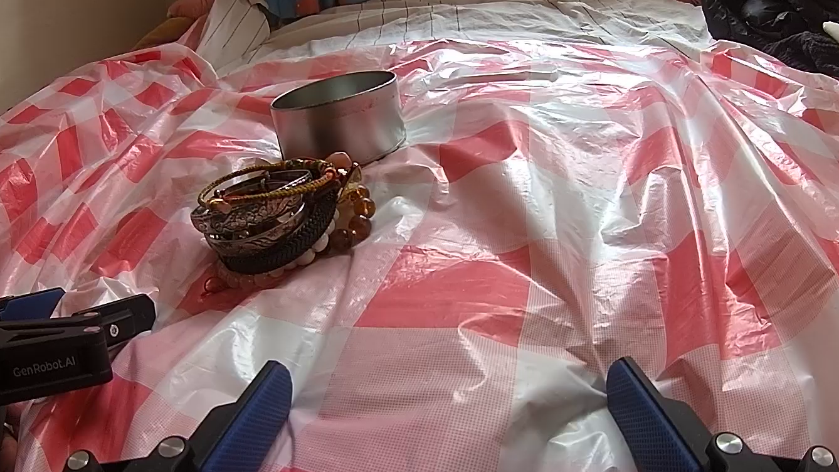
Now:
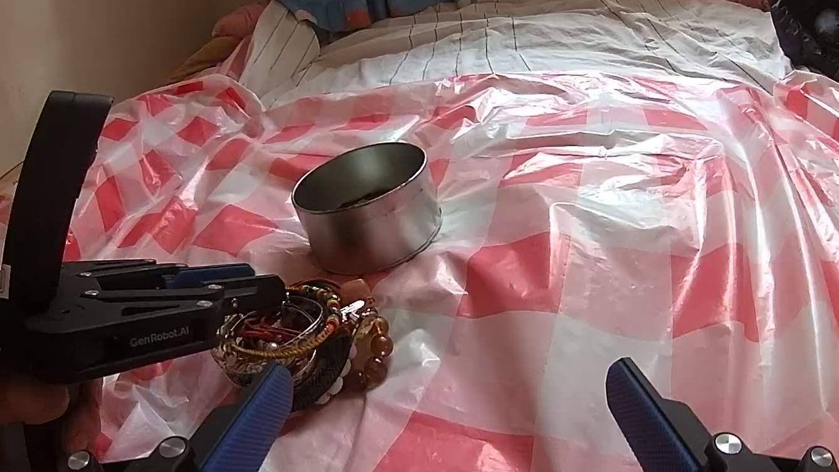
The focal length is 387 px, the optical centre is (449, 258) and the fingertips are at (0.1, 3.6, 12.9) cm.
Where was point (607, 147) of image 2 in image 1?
[551, 80]
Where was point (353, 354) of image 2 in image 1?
[336, 216]
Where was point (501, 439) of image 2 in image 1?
[496, 256]
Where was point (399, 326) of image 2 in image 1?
[379, 196]
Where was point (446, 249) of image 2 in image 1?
[416, 143]
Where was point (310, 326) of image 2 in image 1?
[299, 183]
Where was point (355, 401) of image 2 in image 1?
[340, 257]
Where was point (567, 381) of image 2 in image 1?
[548, 205]
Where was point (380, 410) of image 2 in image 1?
[370, 250]
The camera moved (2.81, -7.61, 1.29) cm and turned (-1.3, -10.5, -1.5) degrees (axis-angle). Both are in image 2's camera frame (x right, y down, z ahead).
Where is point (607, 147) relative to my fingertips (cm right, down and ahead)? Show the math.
Match in image 1: (551, 80)
Lens distortion: too large to triangulate
Depth ≈ 27.6 cm
Right of the camera ≈ 12.4 cm
Down from the camera ≈ -8.7 cm
Offset = (right, down, depth) - fingertips = (12.4, -8.7, 27.6) - (0.1, 3.6, 12.9) = (12.3, -12.3, 14.7) cm
Between the fingers? no
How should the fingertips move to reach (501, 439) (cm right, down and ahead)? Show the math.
Match in image 1: (496, 256)
Lens distortion: too large to triangulate
Depth ≈ 14.2 cm
Right of the camera ≈ 2.1 cm
Down from the camera ≈ 7.2 cm
Offset = (right, down, depth) - fingertips = (2.1, 7.2, 14.2) - (0.1, 3.6, 12.9) = (2.0, 3.6, 1.3) cm
Between the fingers? no
